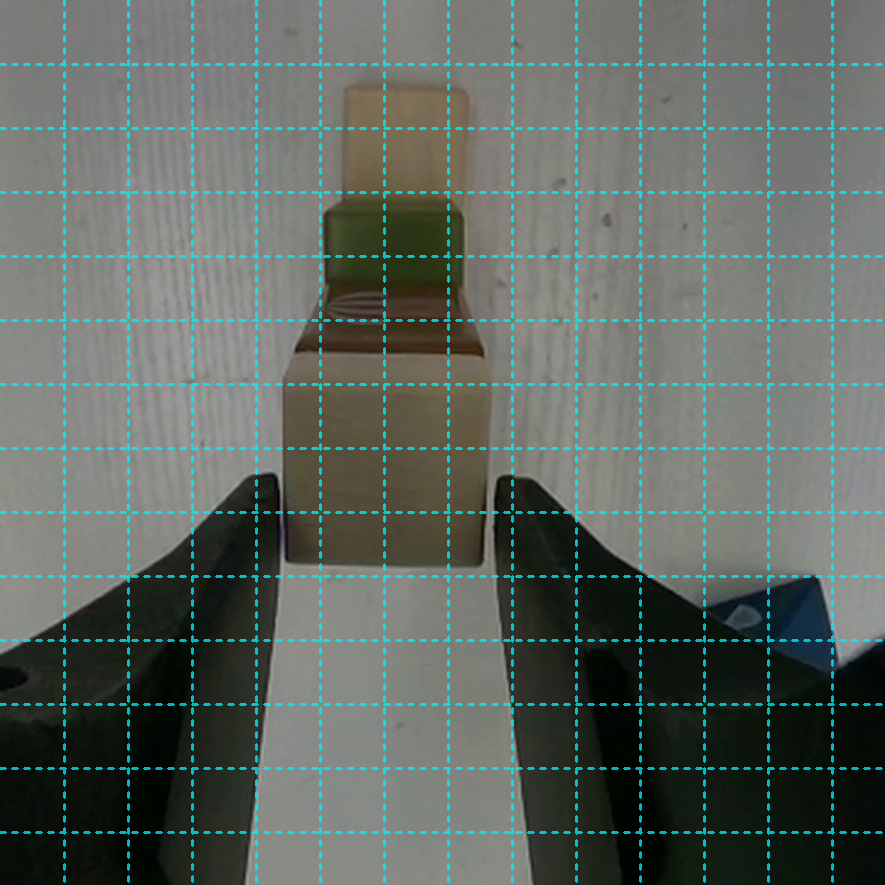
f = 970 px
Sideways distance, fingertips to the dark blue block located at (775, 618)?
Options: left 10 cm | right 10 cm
right 10 cm
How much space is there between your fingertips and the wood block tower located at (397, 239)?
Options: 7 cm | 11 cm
7 cm
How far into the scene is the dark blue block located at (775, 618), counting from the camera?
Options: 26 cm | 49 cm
26 cm
